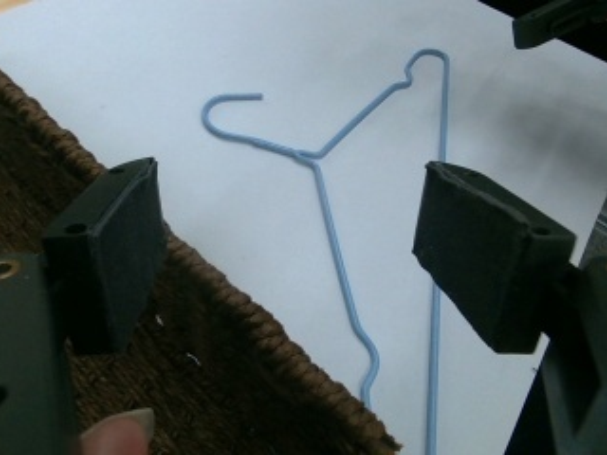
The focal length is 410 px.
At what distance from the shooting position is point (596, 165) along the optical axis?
0.39m

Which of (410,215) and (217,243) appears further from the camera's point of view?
(410,215)

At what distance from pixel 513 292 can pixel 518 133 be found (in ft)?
1.19

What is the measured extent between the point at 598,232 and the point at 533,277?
1.50 m

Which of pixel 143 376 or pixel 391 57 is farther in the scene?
pixel 391 57

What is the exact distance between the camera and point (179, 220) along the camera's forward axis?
0.873 feet

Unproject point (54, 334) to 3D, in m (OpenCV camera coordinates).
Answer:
(-0.038, 0.016, 0.059)

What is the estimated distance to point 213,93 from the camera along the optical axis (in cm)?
33.8

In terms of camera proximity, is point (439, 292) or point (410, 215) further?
point (410, 215)

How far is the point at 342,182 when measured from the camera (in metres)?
0.32

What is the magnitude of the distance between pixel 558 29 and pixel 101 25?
37.1cm

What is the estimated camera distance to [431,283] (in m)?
0.28

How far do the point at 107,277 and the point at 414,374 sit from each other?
21.4cm

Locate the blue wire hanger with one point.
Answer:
(321, 190)

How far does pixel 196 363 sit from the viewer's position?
0.21 meters

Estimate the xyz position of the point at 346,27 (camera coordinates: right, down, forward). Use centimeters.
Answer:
(4.3, -20.8, 43.2)

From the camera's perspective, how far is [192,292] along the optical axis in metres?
0.13

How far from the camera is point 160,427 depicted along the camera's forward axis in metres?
0.20
